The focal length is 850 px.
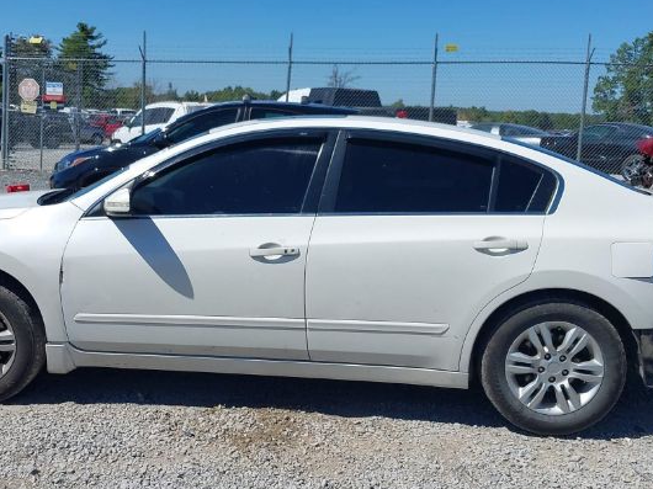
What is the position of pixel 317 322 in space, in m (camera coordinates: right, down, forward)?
(-0.05, 0.39, 4.33)

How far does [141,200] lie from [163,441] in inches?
48.4

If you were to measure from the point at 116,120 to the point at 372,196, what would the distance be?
53.1 ft

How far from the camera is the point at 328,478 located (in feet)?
12.8

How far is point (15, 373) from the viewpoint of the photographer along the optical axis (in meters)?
4.52

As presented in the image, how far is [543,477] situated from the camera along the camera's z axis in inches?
156

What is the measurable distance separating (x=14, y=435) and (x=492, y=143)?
286 centimetres

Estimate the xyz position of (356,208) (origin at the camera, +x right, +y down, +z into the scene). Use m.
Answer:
(0.16, -0.19, 4.39)

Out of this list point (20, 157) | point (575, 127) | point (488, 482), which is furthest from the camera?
point (20, 157)

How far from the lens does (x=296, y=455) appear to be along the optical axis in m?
4.13

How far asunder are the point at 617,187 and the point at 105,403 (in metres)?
2.97

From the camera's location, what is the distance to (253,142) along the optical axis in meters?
4.54

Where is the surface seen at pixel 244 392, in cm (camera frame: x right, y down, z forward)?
(-47, 85, 492)

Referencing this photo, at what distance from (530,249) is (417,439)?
111 cm

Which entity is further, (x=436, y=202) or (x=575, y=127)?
(x=575, y=127)

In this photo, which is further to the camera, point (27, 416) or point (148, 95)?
point (148, 95)

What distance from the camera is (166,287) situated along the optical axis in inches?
172

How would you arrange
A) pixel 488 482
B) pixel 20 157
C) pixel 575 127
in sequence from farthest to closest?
pixel 20 157
pixel 575 127
pixel 488 482

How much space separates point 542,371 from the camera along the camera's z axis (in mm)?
4288

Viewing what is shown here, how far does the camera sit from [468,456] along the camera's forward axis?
164 inches

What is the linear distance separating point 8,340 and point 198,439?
118 centimetres

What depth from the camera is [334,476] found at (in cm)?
392

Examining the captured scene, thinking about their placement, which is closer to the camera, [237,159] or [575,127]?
[237,159]
